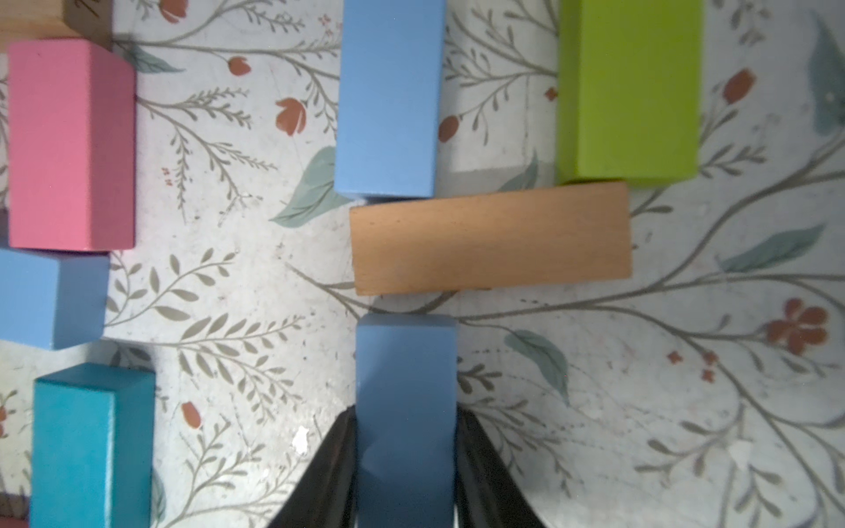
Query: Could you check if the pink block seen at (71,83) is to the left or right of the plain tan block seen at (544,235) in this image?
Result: Left.
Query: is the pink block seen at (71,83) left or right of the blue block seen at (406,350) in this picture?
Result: Left.
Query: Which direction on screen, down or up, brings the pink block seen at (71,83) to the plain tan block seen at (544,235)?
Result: Down.
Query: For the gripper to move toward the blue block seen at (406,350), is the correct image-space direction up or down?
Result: Up.
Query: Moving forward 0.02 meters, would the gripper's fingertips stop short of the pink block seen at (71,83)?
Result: Yes.
